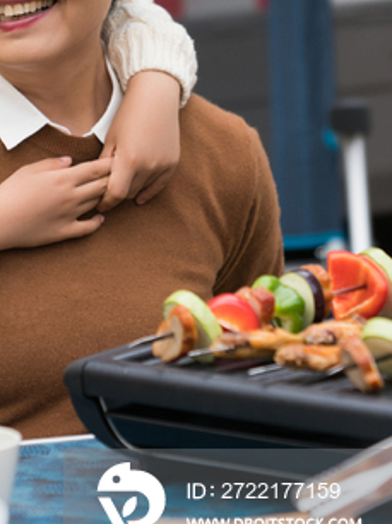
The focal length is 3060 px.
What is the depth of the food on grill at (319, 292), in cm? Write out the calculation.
Opposite edges: (309, 263), (327, 317)
True size ≈ 4.0 cm
Apparent size = √((327 − 309)² + (317 − 263)²) = 57 px
Depth = focal length × true size / apparent size = 3060 × 4.0 / 57 = 214.7 cm
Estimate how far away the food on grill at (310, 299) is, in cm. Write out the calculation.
Opposite edges: (295, 270), (321, 320)
True size ≈ 4.0 cm
Apparent size = √((321 − 295)² + (320 − 270)²) = 56 px
Depth = focal length × true size / apparent size = 3060 × 4.0 / 56 = 218.6 cm
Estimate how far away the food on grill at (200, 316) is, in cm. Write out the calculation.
Opposite edges: (170, 294), (211, 343)
True size ≈ 4.2 cm
Apparent size = √((211 − 170)² + (343 − 294)²) = 64 px
Depth = focal length × true size / apparent size = 3060 × 4.2 / 64 = 200.8 cm
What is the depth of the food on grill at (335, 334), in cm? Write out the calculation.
Opposite edges: (301, 334), (362, 329)
True size ≈ 4.1 cm
Apparent size = √((362 − 301)² + (334 − 329)²) = 61 px
Depth = focal length × true size / apparent size = 3060 × 4.1 / 61 = 205.7 cm
